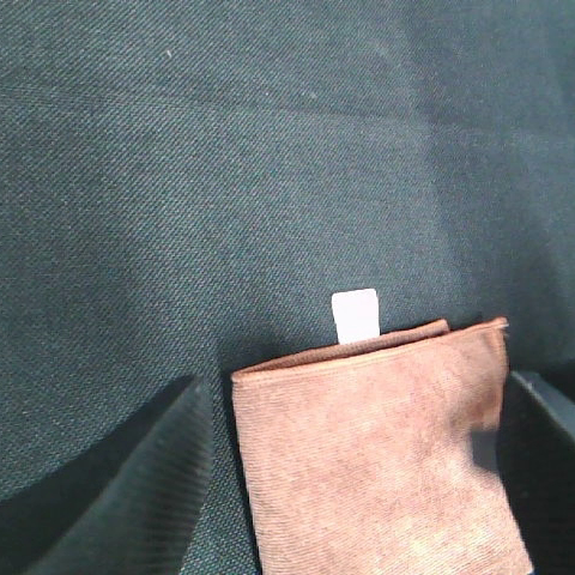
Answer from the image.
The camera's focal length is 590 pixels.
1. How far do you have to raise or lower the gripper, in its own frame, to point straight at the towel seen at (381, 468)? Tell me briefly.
A correction of 132 mm down.
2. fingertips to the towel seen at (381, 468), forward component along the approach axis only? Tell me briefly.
About 141 mm.
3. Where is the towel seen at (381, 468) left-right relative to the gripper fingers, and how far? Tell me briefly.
Approximately 16 mm to the right.
